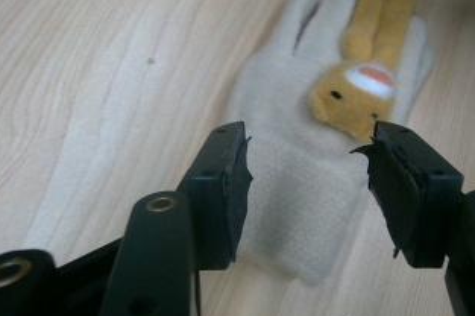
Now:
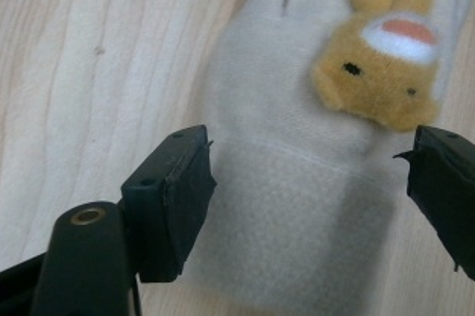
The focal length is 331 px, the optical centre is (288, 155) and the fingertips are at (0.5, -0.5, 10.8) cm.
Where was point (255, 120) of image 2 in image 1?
[265, 123]
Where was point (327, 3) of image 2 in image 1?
[325, 51]
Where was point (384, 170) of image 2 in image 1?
[352, 169]
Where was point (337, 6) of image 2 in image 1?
[332, 54]
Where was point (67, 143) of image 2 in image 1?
[117, 125]
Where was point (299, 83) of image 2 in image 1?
[299, 101]
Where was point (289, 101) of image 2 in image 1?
[290, 112]
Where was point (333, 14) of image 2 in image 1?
[328, 58]
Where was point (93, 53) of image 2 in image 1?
[146, 63]
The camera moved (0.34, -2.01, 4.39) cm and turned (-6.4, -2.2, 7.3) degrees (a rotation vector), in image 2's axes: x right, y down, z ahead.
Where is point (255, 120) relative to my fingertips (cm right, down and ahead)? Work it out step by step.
In image 1: (265, 123)
Lens distortion: small
Corrected for the turn = (265, 123) rotated by (6.4, 2.2, -7.3) degrees = (271, 88)
Shift in y = 88 - 120 = -32 px
Pixels from centre = 88 - 155 = -67 px
Depth = (focal length * move down - pixels from centre * move ahead) / shift = (331 * (-2.01) - (-67) * 4.39) / (-32) = (-665.31 - (-294.13)) / (-32) = -371.18 / (-32) = 11.6 cm
Right of the camera = (x - centre x) * depth / focal length = (255 - 288) * 11.6 / 331 = -1.2 cm
Down from the camera = (y - centre y) * depth / focal length = (120 - 155) * 11.6 / 331 = -1.2 cm
Offset = (right, down, depth) - fingertips = (-1.2, -1.2, 11.6) - (0.5, -0.5, 10.8) = (-1.7, -0.7, 0.8) cm
Would closing now pinch that exact spot? maybe
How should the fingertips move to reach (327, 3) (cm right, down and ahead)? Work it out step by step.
In image 1: (325, 51)
Lens distortion: small
Corrected for the turn = (325, 51) rotated by (6.4, 2.2, -7.3) degrees = (323, 3)
Shift in x = 323 - 327 = -4 px, too small to triangulate
Depth by eye ≈ 12.5 cm
Right of the camera = (x - centre x) * depth / focal length = (327 - 288) * 12.5 / 331 = 1.5 cm
Down from the camera = (y - centre y) * depth / focal length = (3 - 155) * 12.5 / 331 = -5.7 cm
Offset = (right, down, depth) - fingertips = (1.5, -5.7, 12.5) - (0.5, -0.5, 10.8) = (1.0, -5.2, 1.7) cm
Would closing now pinch that exact spot? no
